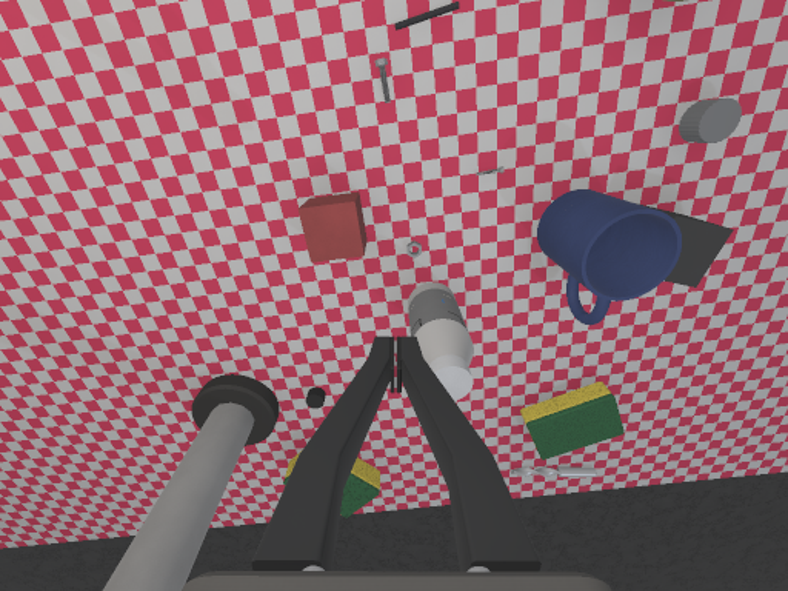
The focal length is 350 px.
<question>After going 10 cm forward, am I still short of the cap at (710, 120)?</question>
<answer>Yes.</answer>
<question>Ignoring left-right and up-down, how far ahead of the fingers along the tool axis is the mug at (614, 254)? Answer in a sentence.</question>
<answer>The approach-axis offset between the TCP and the mug at (614, 254) is 13.7 cm.</answer>
<question>What's the spacing between the jaw tips and point (65, 123)? Answer in a sentence.</question>
<answer>From the fingertips, the distance to point (65, 123) comes to 31.7 cm.</answer>
<question>my fingertips and the nut at (411, 245): how far apart? Answer in a sentence.</question>
<answer>Distance from the claw tips to the nut at (411, 245) is estimated at 15.4 cm.</answer>
<question>closest to fingertips? the driver bit at (427, 16) / the cube at (334, 227)
Answer in a sentence.</question>
<answer>Of the cube at (334, 227) and the driver bit at (427, 16), the fingertips are closer to the cube.</answer>
<question>How far is it from the fingertips to the bolt at (383, 77)? Answer in a sentence.</question>
<answer>From the fingertips, the distance to the bolt at (383, 77) comes to 20.3 cm.</answer>
<question>How far do I need to slide sideways to line up with the cap at (316, 397)? Answer in a sentence.</question>
<answer>With respect to the gripper tips, the lateral displacement of the cap at (316, 397) is 8.6 cm left.</answer>
<question>Is the gap between the fingertips and point (319, 11) smaller than 20 cm?</question>
<answer>No.</answer>
